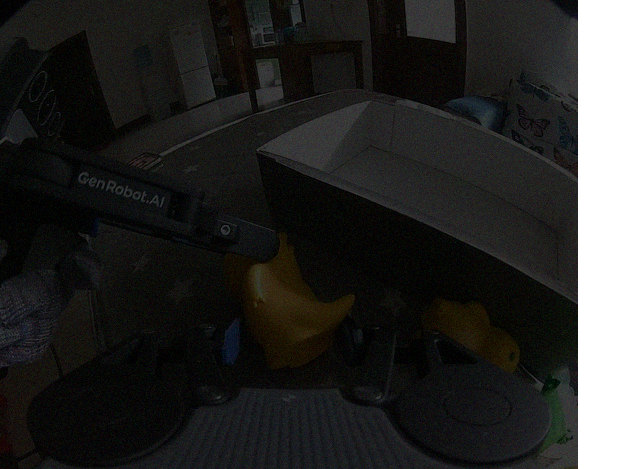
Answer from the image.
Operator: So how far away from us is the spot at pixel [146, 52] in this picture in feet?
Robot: 8.2 ft
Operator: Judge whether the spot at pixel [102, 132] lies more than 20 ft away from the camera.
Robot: No
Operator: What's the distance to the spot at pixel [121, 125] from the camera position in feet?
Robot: 9.7 ft
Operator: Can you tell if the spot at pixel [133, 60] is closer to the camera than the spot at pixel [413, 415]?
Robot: No
